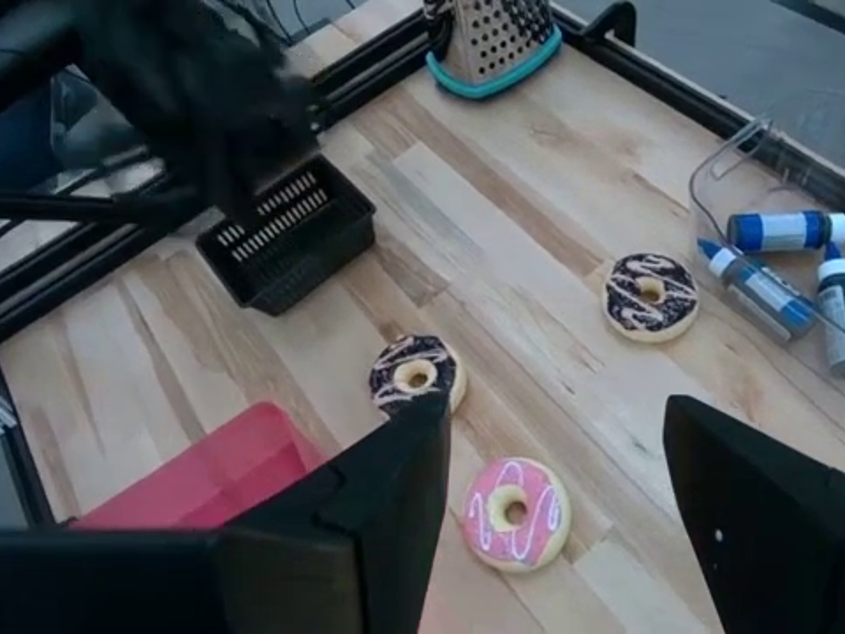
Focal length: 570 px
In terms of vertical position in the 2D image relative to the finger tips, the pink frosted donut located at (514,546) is further down.
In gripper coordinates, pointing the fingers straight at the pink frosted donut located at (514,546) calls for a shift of 0.5 cm to the left and 24.0 cm down.
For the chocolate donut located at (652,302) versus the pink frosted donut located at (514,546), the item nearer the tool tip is the pink frosted donut.
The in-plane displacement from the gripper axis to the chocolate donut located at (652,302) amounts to 11.4 cm to the right and 10.2 cm down.
